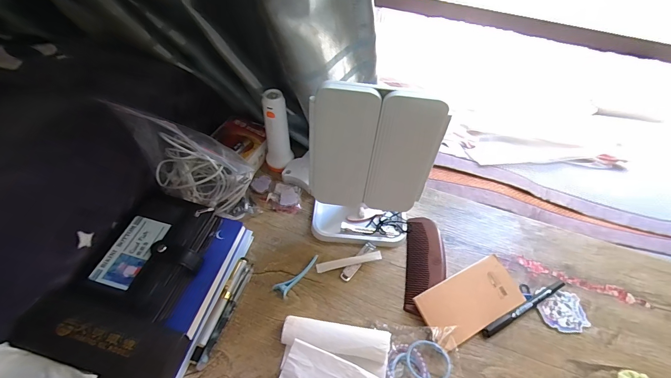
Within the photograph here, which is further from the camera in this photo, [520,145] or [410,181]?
[520,145]

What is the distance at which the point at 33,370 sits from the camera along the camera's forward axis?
12.70 inches

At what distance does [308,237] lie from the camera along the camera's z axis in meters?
0.490

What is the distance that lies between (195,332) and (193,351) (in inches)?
0.90

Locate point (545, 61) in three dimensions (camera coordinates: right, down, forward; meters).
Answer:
(0.619, -0.376, 0.978)

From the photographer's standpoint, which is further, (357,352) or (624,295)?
(624,295)

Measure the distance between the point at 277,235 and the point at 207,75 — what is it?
10.26 inches

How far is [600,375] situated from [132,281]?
0.552 m

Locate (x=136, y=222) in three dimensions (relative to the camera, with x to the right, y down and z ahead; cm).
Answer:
(-24.7, 4.2, 41.3)

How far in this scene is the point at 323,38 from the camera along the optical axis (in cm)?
40.2

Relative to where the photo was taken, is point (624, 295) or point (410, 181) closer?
point (410, 181)

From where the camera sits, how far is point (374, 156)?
381mm

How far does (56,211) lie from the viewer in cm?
32.4

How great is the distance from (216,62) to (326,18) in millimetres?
199

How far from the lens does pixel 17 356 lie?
0.327 meters

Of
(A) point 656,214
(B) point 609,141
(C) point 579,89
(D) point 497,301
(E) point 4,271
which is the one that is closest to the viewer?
(E) point 4,271

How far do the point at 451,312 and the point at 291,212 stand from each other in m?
0.265

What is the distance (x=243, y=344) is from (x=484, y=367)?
287 mm

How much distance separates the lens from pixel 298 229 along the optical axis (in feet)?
1.631

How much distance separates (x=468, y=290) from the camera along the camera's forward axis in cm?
43.0

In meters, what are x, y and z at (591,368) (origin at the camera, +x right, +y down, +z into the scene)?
(0.307, 0.215, 0.398)

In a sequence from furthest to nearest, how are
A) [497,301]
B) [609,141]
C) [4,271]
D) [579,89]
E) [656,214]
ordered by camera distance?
[579,89] > [609,141] > [656,214] > [497,301] > [4,271]

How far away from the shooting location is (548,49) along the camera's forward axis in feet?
3.165
